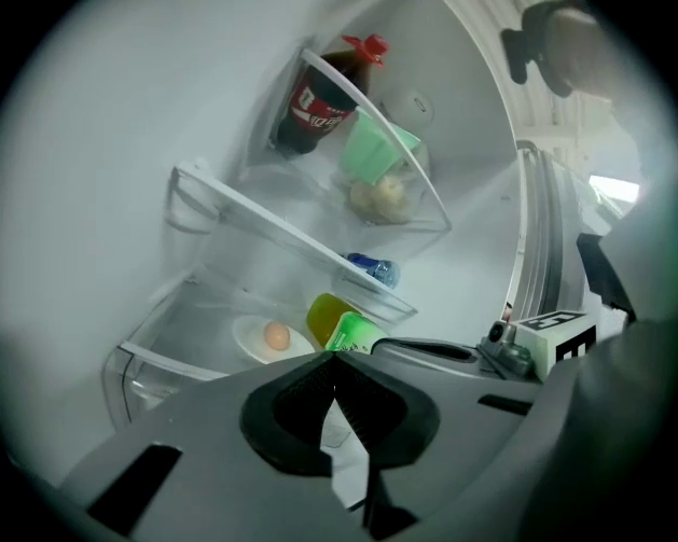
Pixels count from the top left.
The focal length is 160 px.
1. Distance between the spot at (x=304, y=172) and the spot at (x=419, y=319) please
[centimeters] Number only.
44.8
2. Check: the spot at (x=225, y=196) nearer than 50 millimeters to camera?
Nope.
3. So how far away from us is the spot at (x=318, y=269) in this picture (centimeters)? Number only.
47.9
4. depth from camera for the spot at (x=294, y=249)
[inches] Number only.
16.9
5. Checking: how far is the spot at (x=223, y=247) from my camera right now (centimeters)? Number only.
33.1
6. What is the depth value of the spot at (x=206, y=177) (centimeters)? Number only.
9.8
